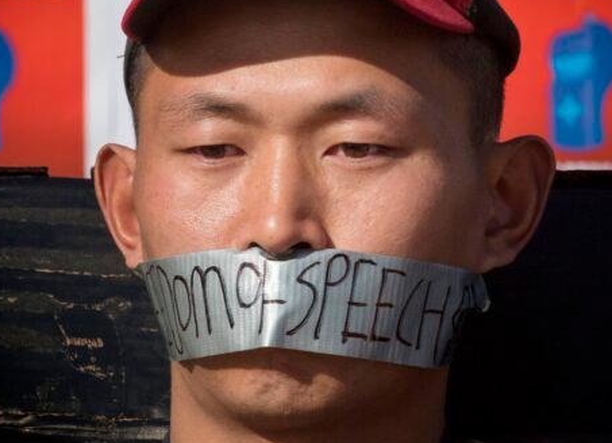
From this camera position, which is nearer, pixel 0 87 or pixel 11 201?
pixel 11 201

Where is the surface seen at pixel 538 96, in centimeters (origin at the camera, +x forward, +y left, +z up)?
(751, -73, 39)

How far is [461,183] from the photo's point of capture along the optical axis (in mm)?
3750

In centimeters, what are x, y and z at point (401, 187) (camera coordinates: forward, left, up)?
(359, -14, 5)

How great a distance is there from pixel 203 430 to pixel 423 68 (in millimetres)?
702

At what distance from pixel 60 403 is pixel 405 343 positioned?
1.32 m

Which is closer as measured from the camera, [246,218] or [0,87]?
[246,218]

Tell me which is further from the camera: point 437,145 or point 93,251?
point 93,251

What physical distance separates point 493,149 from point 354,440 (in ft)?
1.89

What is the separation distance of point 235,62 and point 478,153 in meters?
0.50

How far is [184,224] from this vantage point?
12.0 ft

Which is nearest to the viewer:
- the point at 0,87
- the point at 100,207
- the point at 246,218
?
the point at 246,218

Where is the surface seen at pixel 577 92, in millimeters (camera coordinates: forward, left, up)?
(7497, -856, 407)

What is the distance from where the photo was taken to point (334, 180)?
3537 millimetres

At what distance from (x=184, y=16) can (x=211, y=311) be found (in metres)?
0.50

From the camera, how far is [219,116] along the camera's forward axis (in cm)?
362

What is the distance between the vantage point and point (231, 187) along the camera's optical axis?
358 centimetres

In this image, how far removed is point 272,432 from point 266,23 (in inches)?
24.9

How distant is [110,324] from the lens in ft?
15.7

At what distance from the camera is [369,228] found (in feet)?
11.6

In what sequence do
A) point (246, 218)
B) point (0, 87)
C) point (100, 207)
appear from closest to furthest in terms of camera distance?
point (246, 218)
point (100, 207)
point (0, 87)

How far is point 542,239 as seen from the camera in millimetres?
4786

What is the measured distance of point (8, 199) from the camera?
192 inches
